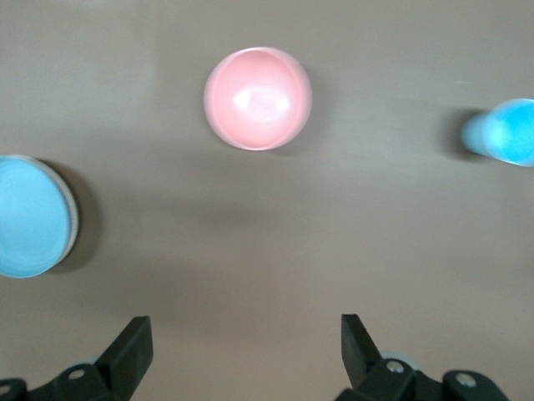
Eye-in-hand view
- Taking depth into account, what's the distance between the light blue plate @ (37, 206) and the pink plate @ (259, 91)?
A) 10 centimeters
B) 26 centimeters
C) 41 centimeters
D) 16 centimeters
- C)
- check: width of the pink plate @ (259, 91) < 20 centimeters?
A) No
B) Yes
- B)
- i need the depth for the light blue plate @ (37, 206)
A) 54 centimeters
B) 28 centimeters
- A)
